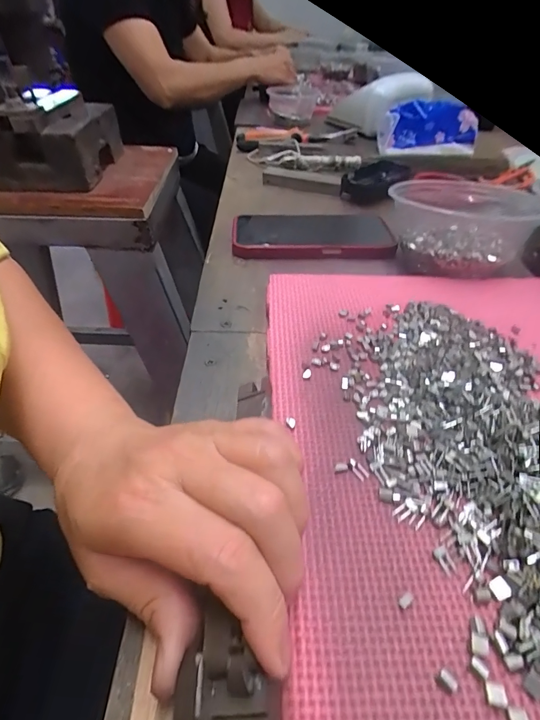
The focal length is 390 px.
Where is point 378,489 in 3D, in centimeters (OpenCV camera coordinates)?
(5.5, 6.5, 19.5)

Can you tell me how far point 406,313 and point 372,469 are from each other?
14.1cm

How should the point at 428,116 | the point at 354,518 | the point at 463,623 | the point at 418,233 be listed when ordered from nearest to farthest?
the point at 463,623 < the point at 354,518 < the point at 418,233 < the point at 428,116

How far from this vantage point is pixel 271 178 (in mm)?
539

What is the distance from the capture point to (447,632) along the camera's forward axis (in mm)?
153

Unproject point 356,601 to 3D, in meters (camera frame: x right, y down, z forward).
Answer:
(0.035, 0.099, 0.160)

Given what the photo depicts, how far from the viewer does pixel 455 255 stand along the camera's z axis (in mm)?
336

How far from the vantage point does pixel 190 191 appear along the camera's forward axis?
0.972 meters

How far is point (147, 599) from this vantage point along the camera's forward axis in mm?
146

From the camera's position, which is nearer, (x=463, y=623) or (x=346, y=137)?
(x=463, y=623)

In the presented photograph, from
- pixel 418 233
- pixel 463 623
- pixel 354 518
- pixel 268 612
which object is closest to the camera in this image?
pixel 268 612

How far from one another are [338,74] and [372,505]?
1447 millimetres

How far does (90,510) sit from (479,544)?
16.7 centimetres

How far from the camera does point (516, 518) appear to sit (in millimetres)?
177

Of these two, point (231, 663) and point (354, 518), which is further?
point (354, 518)

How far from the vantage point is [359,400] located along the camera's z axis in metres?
0.236

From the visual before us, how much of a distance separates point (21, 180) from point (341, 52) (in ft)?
3.405

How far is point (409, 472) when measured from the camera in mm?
201

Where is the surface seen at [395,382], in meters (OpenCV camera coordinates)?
(0.079, 0.014, 0.245)

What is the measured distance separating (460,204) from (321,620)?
39.7 cm

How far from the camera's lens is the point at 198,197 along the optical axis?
977 millimetres

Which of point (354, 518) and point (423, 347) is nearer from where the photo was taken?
point (354, 518)

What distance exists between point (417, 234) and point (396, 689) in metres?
0.346
